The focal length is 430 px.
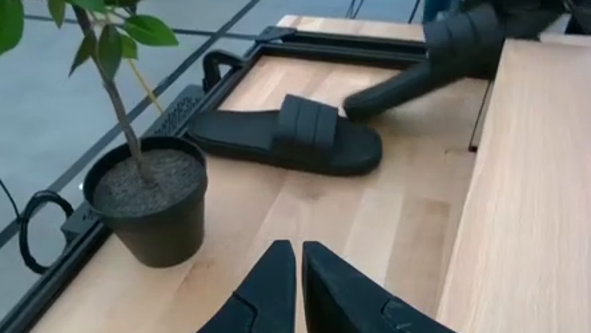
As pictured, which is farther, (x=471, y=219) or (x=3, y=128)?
(x=3, y=128)

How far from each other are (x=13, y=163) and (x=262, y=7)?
1.988 meters

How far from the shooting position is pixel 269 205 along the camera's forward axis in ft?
1.650

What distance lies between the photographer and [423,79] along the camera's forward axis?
1.759 ft

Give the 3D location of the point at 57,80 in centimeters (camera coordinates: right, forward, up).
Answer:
(-145.1, 251.7, 52.6)

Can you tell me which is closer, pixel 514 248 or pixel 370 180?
pixel 514 248

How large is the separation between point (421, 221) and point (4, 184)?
1.988 meters

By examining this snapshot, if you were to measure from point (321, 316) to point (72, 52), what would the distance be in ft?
10.488

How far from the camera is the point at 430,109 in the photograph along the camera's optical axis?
24.93 inches

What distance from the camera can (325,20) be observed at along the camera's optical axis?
873 mm

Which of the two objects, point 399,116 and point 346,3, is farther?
point 346,3

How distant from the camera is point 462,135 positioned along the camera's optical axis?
1.927 ft

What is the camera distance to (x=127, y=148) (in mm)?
443

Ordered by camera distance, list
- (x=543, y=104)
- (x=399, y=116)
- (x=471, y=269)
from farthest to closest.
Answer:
(x=399, y=116) → (x=543, y=104) → (x=471, y=269)

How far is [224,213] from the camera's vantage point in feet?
1.626

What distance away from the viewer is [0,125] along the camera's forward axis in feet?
7.171

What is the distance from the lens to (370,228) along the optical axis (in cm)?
47.1

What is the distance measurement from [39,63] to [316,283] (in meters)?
3.187

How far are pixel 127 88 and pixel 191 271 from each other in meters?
2.240

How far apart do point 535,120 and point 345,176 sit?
0.223 metres

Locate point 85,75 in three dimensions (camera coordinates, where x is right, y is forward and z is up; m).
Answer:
(-1.284, 2.543, 0.560)

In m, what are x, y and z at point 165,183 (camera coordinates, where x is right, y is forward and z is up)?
(-0.127, 0.413, -0.016)

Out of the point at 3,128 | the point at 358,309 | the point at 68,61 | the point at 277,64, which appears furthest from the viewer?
the point at 68,61
